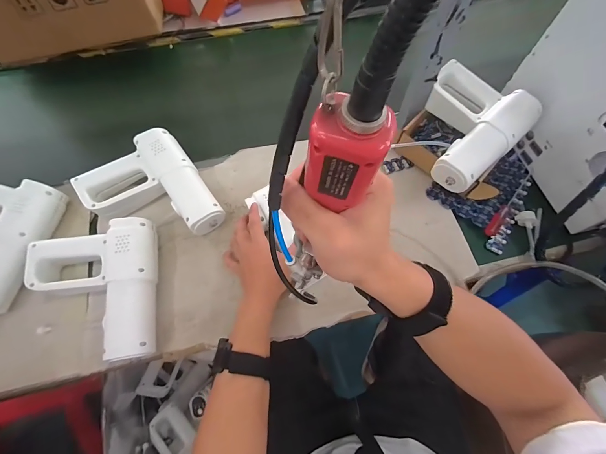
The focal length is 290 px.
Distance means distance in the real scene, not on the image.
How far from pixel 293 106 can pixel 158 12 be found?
79.0 centimetres

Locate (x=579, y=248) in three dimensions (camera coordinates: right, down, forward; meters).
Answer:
(0.558, 0.043, 0.595)

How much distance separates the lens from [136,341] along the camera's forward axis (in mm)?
415

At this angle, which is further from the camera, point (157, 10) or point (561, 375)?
point (157, 10)

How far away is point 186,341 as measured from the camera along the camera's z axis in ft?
1.486

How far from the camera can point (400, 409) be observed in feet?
1.861

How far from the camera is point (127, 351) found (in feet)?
1.332

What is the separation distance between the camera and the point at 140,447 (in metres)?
0.792

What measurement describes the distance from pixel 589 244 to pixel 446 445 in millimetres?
468

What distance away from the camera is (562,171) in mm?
503

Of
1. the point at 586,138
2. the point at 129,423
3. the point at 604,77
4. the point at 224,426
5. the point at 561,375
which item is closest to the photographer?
the point at 561,375

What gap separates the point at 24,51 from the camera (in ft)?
2.115

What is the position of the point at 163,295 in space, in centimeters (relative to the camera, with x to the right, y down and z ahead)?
(-22.7, 11.2, 47.9)

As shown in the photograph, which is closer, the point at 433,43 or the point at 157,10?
the point at 433,43

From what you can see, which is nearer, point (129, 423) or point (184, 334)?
point (184, 334)

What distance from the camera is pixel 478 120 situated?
0.496 meters

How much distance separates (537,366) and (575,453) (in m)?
0.062

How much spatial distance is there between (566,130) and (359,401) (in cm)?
60.2

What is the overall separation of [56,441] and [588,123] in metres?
1.459

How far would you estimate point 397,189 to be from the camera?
550 mm

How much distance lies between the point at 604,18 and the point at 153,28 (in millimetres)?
814

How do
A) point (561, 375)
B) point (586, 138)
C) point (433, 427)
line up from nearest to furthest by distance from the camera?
point (561, 375) → point (586, 138) → point (433, 427)

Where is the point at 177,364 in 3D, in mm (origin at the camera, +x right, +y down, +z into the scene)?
(-391, 429, 919)
